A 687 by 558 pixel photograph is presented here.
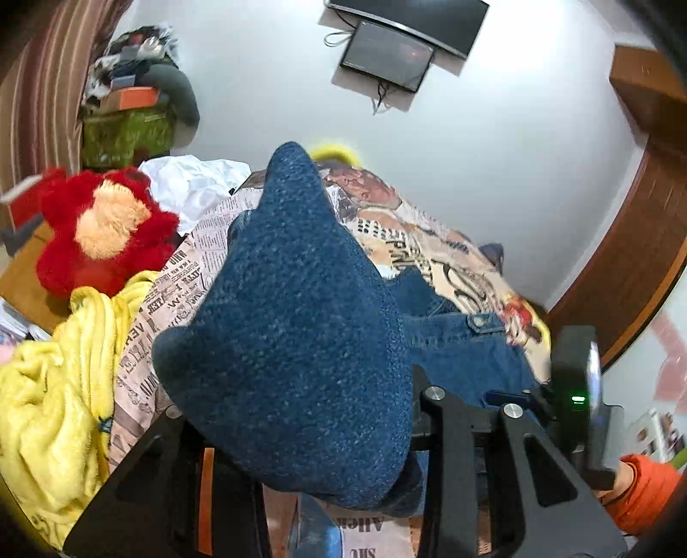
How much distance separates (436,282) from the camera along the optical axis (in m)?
0.440

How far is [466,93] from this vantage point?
3.451 ft

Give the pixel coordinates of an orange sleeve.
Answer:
(644, 485)

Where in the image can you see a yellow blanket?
(56, 378)

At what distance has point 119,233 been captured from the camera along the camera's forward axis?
0.299 metres

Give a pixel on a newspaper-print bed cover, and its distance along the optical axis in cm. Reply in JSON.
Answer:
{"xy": [202, 241], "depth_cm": 37.9}

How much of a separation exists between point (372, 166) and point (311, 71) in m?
0.638

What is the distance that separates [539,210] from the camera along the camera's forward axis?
55.84 inches

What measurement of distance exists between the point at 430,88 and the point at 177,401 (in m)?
1.511

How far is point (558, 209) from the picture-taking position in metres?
1.390

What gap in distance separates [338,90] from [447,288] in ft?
3.955

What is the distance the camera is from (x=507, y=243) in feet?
5.231

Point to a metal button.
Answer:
(477, 320)

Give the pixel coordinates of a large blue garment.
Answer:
(301, 326)

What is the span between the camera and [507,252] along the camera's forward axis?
1636 mm

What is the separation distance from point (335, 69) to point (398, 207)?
97.0 cm

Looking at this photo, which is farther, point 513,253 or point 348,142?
point 513,253

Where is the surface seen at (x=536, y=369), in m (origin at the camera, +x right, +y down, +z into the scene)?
(0.375, 0.182, 0.393)

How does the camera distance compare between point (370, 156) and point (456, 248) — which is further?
point (370, 156)

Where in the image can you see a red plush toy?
[103, 232]

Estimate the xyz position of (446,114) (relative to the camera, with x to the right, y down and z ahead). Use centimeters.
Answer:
(54.6, -86.5, 114.7)

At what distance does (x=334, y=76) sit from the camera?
106.2cm

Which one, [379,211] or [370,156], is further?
[370,156]
